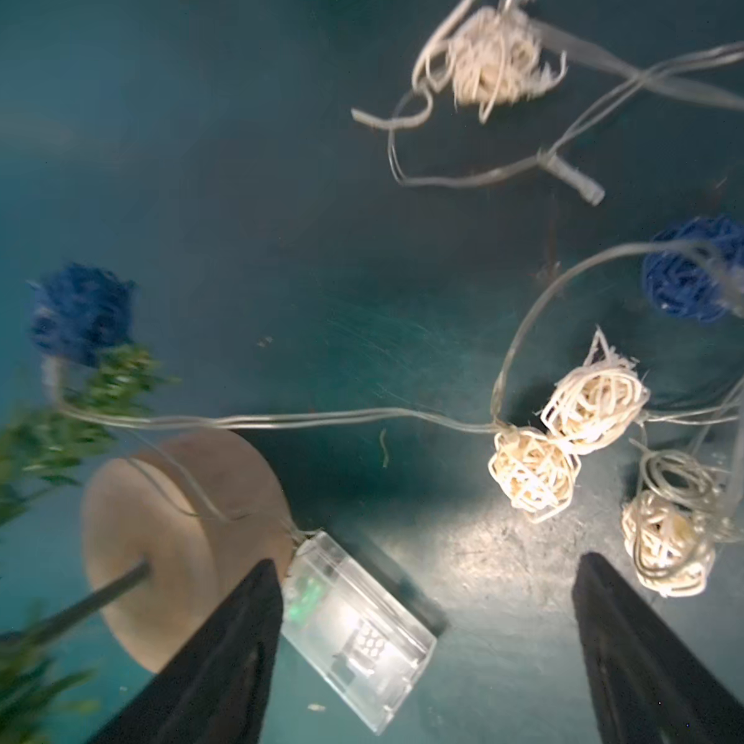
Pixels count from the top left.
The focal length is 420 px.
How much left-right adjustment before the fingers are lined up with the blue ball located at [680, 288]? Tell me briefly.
Around 83mm to the right.
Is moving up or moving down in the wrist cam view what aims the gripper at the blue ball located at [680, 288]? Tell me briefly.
Up, in the camera frame.
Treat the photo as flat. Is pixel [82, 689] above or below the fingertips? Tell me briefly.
Pixel [82, 689] appears below the fingertips in the photo.
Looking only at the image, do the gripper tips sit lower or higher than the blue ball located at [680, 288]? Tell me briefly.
In the image, the gripper tips appear lower than the blue ball located at [680, 288].
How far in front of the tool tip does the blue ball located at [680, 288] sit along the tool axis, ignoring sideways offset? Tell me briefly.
74mm.
